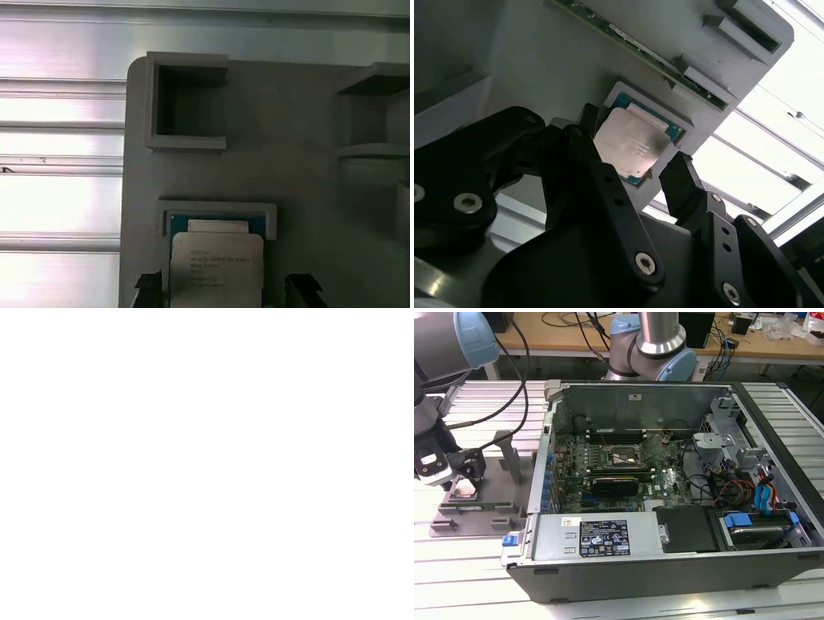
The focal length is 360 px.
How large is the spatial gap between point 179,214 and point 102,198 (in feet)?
0.14

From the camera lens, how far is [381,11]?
19.1 cm

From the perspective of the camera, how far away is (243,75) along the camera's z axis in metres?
0.18

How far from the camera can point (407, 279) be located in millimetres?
184

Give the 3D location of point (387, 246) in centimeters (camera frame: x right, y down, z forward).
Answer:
(9.4, 4.8, 18.3)

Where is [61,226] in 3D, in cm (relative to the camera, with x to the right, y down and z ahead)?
(-7.4, 3.7, 18.4)

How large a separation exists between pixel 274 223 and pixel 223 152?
4.3 cm

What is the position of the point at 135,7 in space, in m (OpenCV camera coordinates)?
(-0.037, -0.077, 0.186)

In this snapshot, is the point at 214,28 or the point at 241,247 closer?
the point at 241,247

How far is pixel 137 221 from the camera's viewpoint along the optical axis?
0.18m

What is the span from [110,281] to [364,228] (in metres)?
0.13

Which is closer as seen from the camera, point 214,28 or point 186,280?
point 186,280

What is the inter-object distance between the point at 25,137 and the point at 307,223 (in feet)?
0.50

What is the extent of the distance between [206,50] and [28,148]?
106mm

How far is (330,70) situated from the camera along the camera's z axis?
7.22 inches

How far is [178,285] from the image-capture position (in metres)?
0.17

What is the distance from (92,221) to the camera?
18.4 centimetres

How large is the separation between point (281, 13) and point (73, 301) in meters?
0.19

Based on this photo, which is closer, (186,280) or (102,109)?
(186,280)

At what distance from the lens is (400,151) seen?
0.14 metres

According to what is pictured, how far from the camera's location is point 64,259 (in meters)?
0.18
